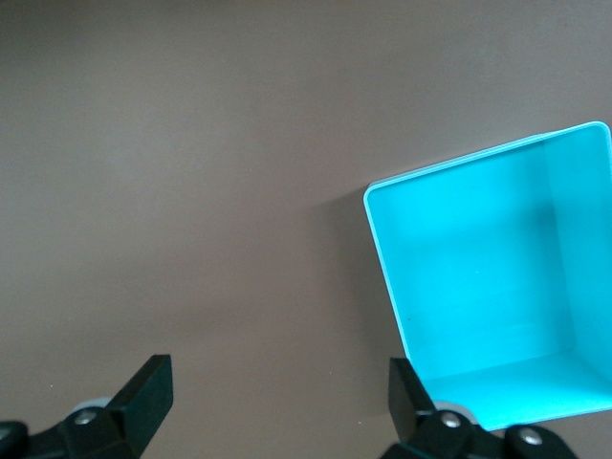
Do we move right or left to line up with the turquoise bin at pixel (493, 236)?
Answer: right
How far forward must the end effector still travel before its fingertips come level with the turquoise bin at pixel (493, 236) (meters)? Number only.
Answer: 0.316
